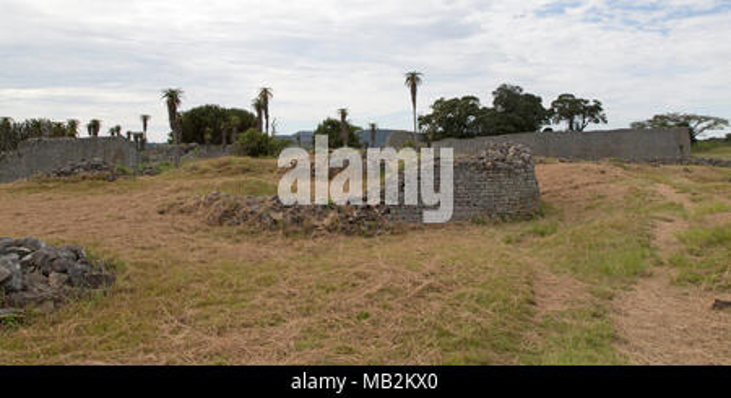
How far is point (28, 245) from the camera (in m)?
5.535
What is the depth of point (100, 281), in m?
5.414
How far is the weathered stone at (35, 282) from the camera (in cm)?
491.8
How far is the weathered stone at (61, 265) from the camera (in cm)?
526.2
